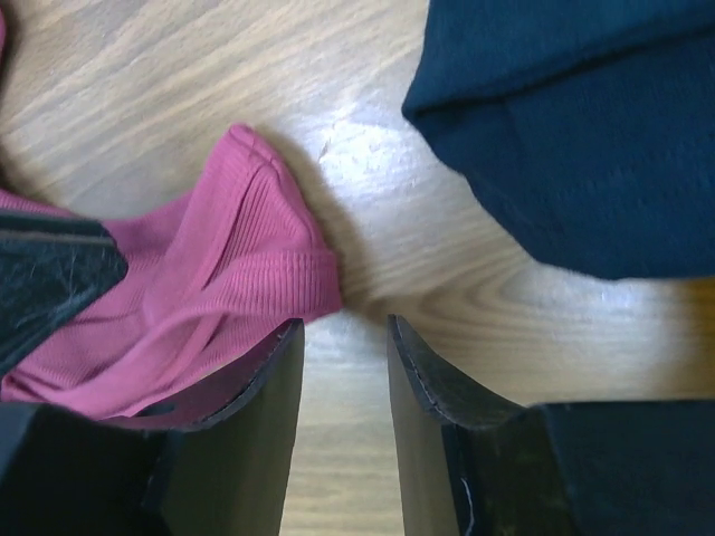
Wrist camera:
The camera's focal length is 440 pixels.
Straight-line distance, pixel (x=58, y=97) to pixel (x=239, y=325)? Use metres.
Approx. 0.13 m.
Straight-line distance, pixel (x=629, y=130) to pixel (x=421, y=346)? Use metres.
Approx. 0.07 m.
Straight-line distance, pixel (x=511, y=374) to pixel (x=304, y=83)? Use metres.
Approx. 0.12 m.
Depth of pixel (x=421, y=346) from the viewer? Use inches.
Approx. 4 in.
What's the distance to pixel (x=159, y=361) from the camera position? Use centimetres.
Approx. 18 cm.
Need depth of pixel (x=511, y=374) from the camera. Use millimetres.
Approx. 148 mm.
